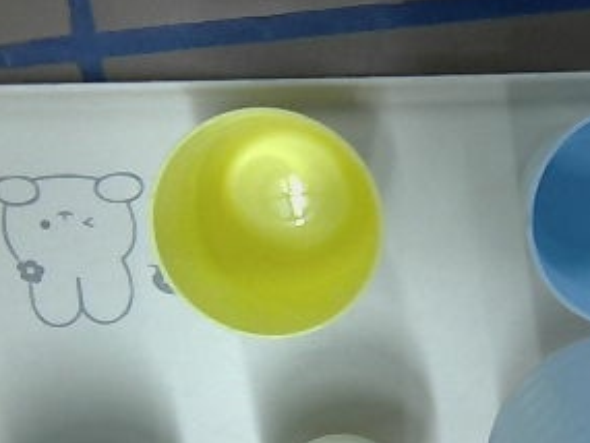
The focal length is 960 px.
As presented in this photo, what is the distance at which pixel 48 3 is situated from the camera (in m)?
0.40

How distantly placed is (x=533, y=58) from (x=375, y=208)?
117 mm

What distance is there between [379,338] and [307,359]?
0.03 meters

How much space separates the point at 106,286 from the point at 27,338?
4.0 cm

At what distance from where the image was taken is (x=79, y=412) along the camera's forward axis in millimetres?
414

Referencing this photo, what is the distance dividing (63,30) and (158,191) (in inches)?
4.34

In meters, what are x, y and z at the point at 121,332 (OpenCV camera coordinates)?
(-0.071, 0.046, 0.409)

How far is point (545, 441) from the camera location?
0.531 feet

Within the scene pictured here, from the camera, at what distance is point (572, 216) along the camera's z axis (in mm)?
381

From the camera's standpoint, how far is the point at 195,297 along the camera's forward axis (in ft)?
1.07

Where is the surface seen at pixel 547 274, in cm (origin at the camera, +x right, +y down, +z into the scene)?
(8.6, 1.8, 32.0)

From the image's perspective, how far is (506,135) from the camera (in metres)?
0.39

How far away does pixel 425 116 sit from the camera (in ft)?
1.27

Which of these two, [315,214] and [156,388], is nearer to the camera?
[315,214]

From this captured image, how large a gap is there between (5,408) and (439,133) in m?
0.21

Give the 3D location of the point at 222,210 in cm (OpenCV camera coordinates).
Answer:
(-2.6, -0.4, 36.8)

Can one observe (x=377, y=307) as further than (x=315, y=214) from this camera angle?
Yes

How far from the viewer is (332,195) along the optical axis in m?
0.37

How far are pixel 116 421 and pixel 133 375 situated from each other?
21 mm

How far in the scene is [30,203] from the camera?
0.41 metres

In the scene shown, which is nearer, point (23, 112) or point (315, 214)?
point (315, 214)
